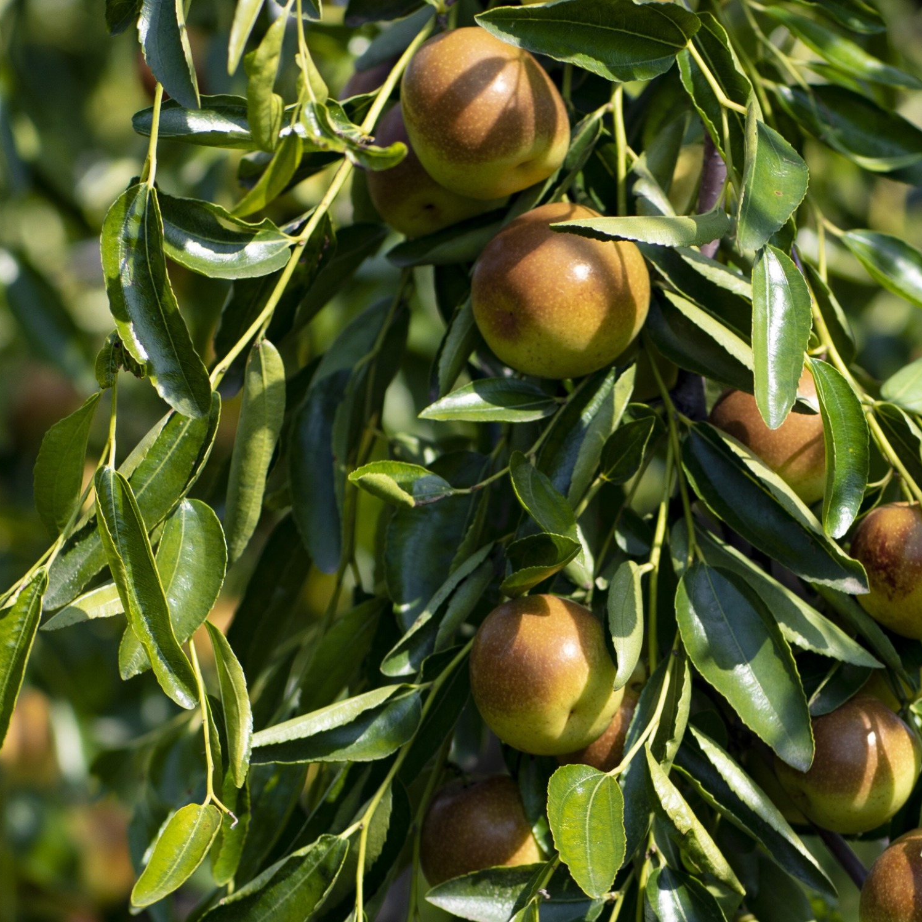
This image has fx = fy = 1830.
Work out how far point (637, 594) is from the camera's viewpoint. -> The camera is 0.363 m from point (637, 594).
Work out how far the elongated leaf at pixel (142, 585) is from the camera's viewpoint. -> The camera is 0.333 m from the elongated leaf at pixel (142, 585).
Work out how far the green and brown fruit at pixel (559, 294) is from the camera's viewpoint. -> The camera is 0.364 m from the green and brown fruit at pixel (559, 294).
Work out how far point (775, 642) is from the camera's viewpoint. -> The camera is 0.359 m from point (775, 642).
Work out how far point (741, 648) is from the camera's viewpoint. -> The camera is 0.357 m from point (741, 648).
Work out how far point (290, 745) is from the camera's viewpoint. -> The camera is 0.357 m from point (290, 745).
